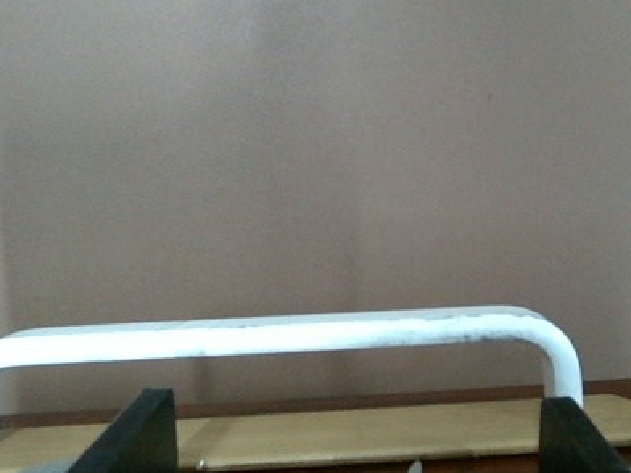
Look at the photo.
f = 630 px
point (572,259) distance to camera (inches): 11.9
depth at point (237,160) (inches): 12.1
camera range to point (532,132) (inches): 11.5
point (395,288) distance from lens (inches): 12.3
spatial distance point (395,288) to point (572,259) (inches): 3.6
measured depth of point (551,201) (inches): 11.7
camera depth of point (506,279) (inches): 12.1
